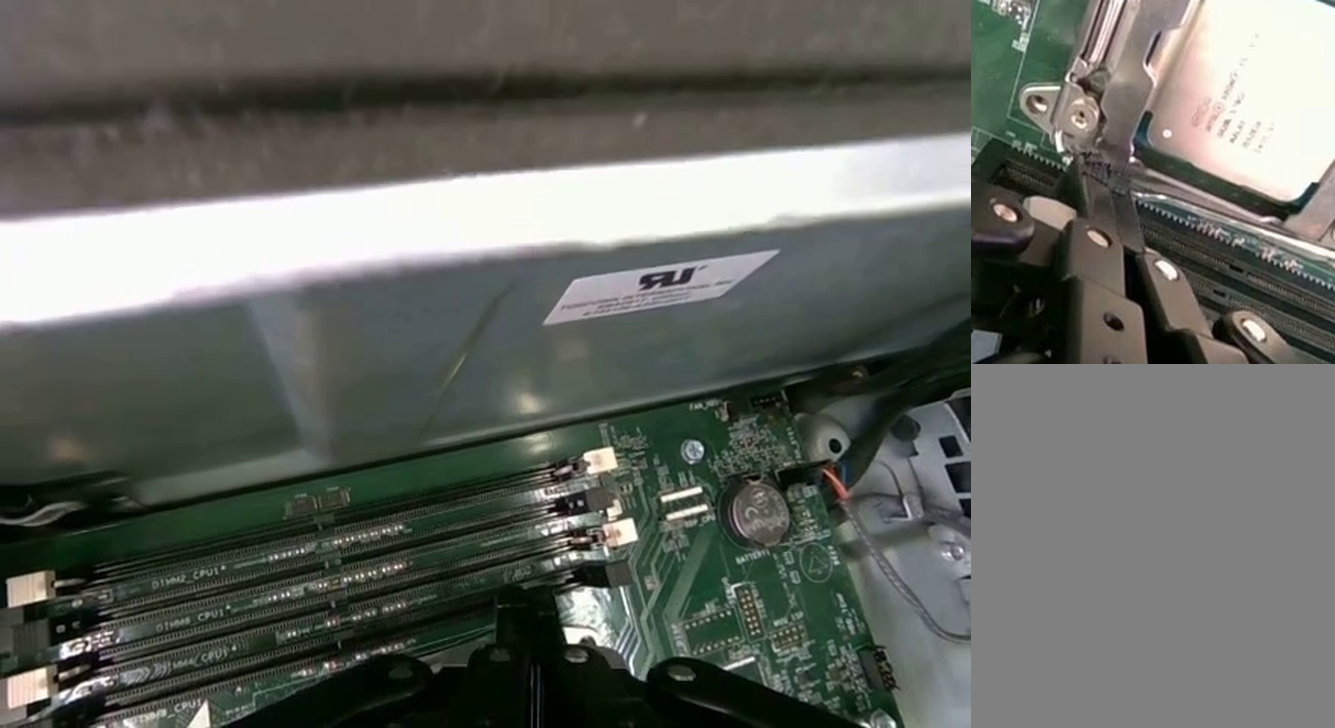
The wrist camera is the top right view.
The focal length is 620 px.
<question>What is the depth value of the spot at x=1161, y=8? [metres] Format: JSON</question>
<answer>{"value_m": 0.132}</answer>
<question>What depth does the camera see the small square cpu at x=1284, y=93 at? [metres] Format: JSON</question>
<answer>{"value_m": 0.137}</answer>
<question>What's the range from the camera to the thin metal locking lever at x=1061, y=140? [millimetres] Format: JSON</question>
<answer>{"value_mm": 165}</answer>
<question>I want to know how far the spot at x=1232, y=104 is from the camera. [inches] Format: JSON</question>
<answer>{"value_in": 5.5}</answer>
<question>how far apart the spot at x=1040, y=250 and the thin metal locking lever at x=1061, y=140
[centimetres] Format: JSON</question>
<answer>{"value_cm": 5.3}</answer>
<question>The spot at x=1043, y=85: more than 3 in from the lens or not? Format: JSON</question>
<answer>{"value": true}</answer>
